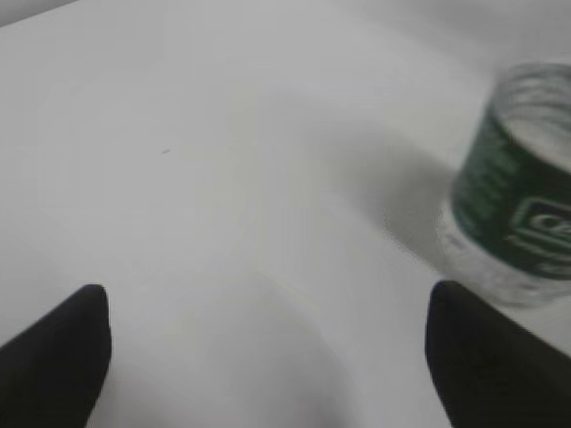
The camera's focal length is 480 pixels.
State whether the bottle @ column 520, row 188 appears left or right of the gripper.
Right
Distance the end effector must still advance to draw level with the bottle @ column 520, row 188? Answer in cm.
4.1 centimetres
